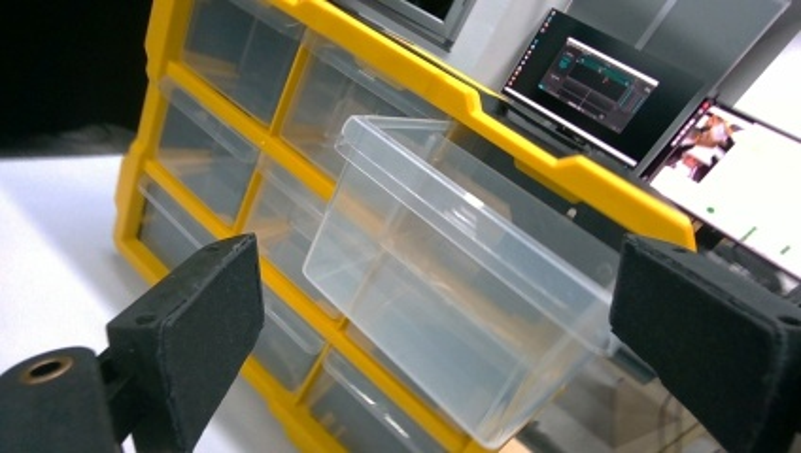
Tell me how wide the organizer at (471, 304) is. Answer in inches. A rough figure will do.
4 in wide.

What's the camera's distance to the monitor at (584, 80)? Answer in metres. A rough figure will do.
The camera is 1.54 m from the monitor at (584, 80).

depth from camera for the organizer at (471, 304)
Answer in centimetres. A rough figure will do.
The camera is 15 cm from the organizer at (471, 304).

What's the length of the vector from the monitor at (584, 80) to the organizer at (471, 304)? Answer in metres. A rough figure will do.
Estimated: 1.65 m.

